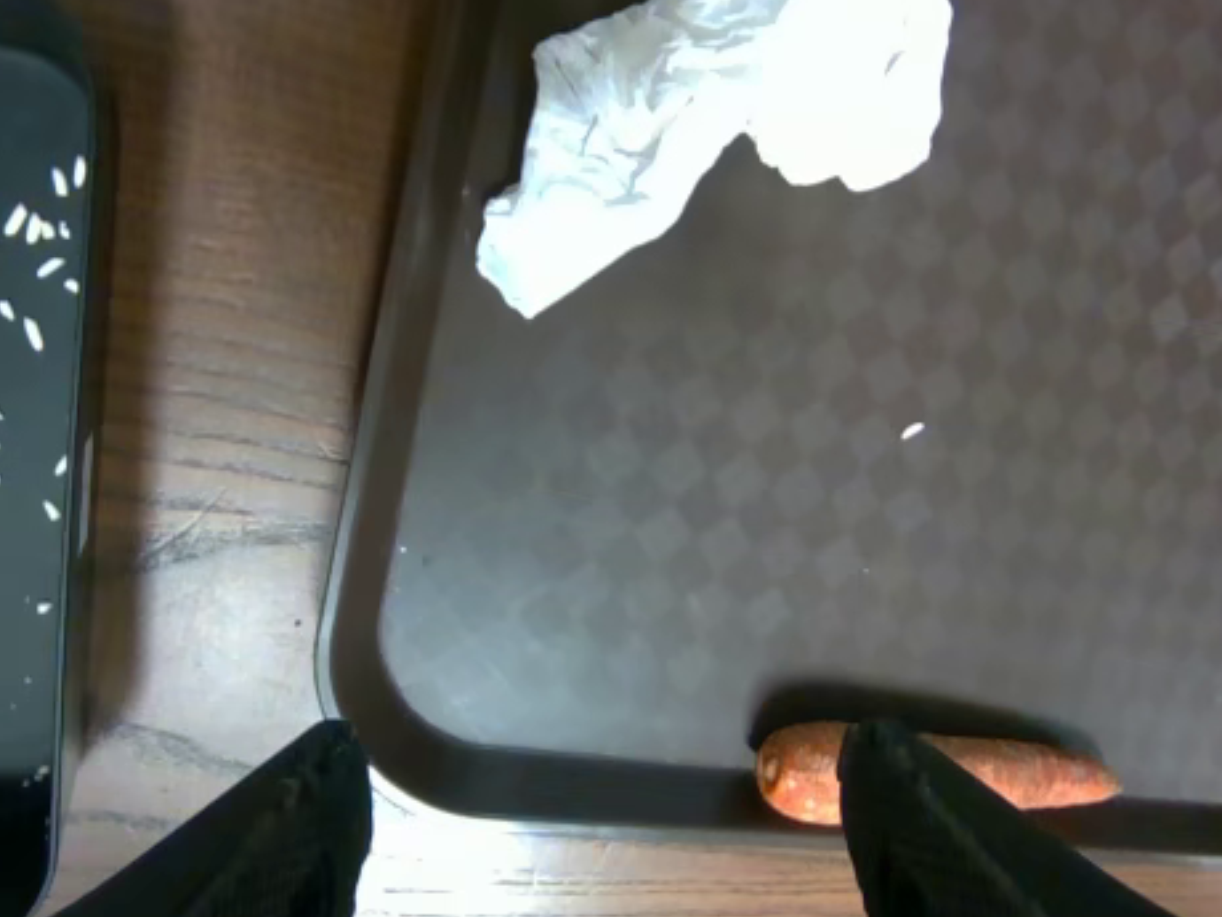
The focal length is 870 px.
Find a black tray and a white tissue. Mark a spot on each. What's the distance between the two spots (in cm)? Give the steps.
Black tray: pixel (665, 564), depth ≈ 23.0 cm
White tissue: pixel (795, 62), depth ≈ 17.5 cm
Offset in the image plane ≈ 11.1 cm
Depth offset = 23.0 - 17.5 = 5.5 cm
Total distance = √(offset in the image plane² + depth offset²) = √(11.1² + 5.5²) = 12.4 cm
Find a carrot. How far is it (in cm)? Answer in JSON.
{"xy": [1045, 777], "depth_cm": 25.6}
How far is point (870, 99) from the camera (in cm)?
18.2
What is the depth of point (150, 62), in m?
0.18
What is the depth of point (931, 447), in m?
0.24
